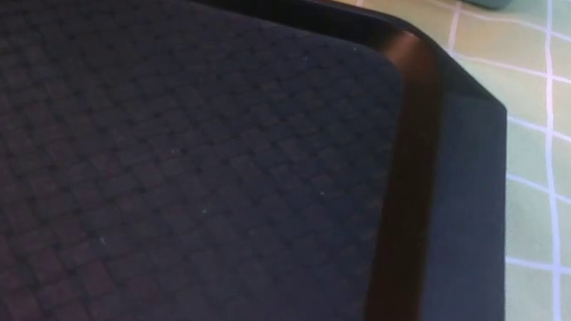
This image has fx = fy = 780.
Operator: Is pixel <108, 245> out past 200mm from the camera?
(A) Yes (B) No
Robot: (A)
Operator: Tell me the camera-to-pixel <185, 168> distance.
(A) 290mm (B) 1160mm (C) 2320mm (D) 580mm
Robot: (A)
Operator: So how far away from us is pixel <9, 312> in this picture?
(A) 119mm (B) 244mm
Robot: (B)
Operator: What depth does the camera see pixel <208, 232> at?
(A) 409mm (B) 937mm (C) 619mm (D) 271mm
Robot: (D)
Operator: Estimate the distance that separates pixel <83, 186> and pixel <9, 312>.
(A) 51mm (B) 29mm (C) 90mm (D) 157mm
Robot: (A)
